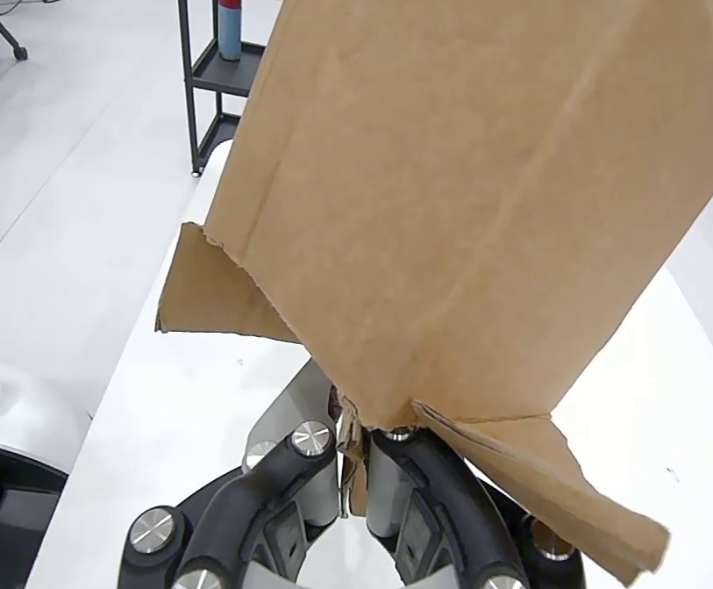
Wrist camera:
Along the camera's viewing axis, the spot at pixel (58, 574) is 0.2 m out.
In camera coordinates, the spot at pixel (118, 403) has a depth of 0.3 m.
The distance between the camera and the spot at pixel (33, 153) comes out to 1.3 m.
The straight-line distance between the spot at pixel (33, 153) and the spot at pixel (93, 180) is 0.2 m.
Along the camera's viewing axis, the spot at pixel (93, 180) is 1.3 m out.
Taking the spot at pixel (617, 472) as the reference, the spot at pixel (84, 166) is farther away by 1.0 m.
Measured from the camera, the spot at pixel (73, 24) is 1.9 m away.
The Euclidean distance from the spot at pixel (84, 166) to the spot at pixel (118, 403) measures 1.3 m.
